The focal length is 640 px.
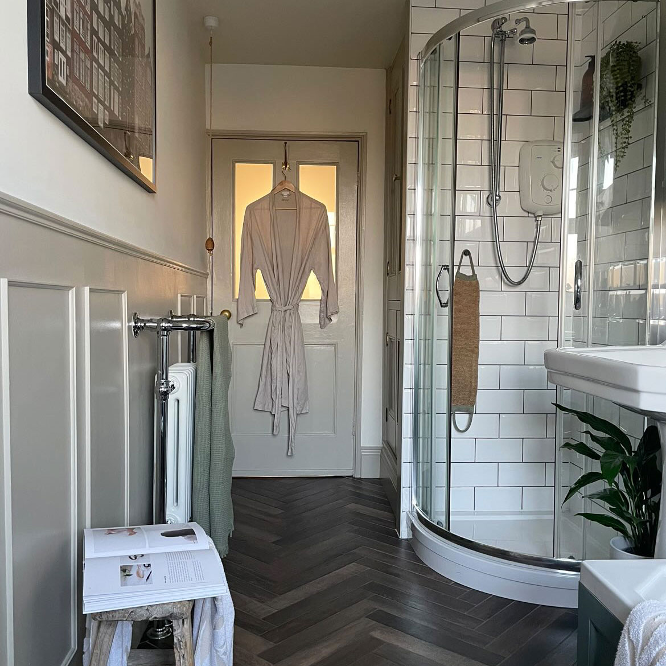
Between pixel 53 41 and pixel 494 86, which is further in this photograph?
pixel 494 86

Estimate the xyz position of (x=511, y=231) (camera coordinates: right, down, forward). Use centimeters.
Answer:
(74, -42, 263)

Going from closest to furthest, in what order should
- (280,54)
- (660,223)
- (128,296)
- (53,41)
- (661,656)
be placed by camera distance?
1. (661,656)
2. (53,41)
3. (128,296)
4. (660,223)
5. (280,54)

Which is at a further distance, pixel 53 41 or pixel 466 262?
pixel 466 262

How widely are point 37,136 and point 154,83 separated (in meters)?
1.15

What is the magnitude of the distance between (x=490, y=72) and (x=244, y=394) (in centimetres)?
236

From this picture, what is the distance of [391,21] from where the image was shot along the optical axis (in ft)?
10.6

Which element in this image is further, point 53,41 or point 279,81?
point 279,81

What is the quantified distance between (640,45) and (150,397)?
7.11ft

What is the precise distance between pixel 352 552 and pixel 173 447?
1085mm

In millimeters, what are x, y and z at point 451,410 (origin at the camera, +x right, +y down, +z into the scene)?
(493, 322, 2648)

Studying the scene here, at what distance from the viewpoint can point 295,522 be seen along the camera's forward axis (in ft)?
10.5

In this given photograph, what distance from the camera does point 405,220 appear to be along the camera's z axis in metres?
2.97

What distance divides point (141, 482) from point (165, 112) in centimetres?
143

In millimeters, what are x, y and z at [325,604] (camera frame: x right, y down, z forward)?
(-28, 987, 2307)

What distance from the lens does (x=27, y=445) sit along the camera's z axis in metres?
1.14

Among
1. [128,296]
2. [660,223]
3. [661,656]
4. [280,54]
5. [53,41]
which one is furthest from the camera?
[280,54]

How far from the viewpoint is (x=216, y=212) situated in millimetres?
3943

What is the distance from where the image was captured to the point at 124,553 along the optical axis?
1358 millimetres

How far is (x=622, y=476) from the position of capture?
86.0 inches

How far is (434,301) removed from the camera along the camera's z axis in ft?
8.79

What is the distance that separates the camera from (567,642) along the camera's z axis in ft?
6.72

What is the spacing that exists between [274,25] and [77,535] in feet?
9.10
